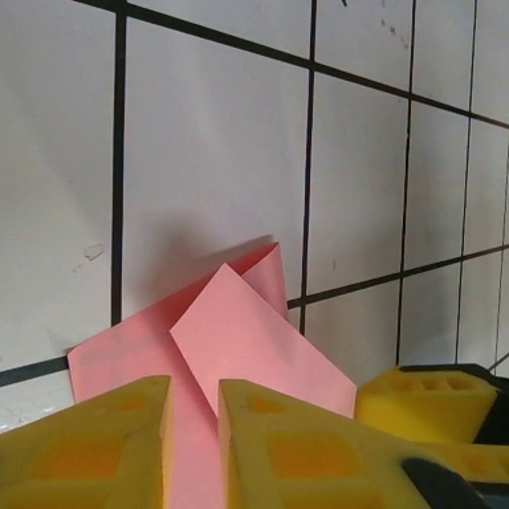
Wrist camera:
distance gripper fingertips→the plane at column 228, row 343? No need to be exact.
Approx. 0.08 m.

